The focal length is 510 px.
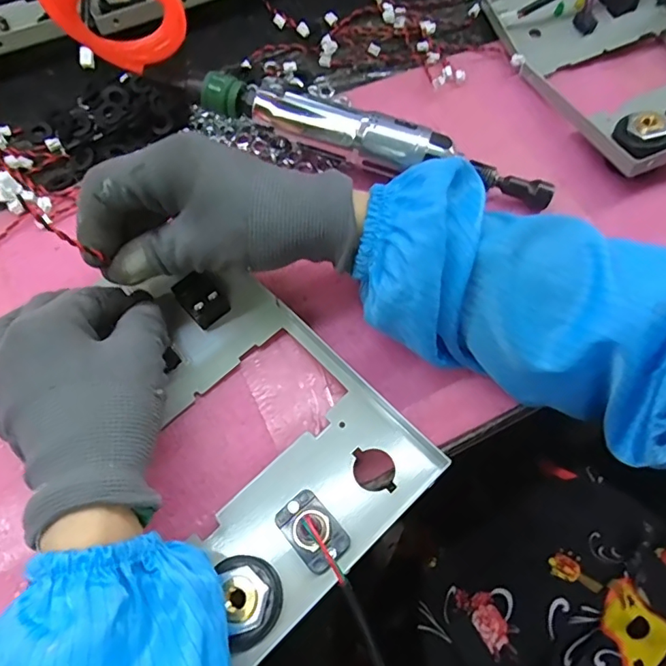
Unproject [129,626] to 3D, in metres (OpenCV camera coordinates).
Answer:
(-0.079, 0.114, 0.198)

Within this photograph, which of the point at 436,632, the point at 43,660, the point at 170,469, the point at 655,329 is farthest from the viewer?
the point at 436,632

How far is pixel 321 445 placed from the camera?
11.14 inches

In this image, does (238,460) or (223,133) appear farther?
(223,133)

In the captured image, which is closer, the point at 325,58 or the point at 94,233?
the point at 94,233

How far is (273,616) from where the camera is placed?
24.0cm

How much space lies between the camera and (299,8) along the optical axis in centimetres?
45.9

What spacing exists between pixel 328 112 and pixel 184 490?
0.856 ft

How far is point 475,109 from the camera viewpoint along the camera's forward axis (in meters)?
0.414

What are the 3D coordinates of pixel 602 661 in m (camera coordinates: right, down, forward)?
(0.206, 0.252, 0.391)

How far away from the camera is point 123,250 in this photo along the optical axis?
27.0 centimetres

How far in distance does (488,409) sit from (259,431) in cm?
14.1

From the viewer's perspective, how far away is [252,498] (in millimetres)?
275

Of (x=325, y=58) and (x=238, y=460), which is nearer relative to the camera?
(x=238, y=460)

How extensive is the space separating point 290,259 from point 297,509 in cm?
13.1

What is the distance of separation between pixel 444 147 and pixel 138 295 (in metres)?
0.223

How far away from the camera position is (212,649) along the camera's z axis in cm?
20.7

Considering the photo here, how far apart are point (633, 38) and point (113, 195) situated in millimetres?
447

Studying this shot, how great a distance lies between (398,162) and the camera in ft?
1.153

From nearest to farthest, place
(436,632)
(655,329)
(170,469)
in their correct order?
1. (655,329)
2. (170,469)
3. (436,632)

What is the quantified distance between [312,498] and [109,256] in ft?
0.544

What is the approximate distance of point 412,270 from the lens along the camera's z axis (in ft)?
0.819

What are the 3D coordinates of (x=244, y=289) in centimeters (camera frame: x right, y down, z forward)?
(-5.6, -2.8, 32.1)
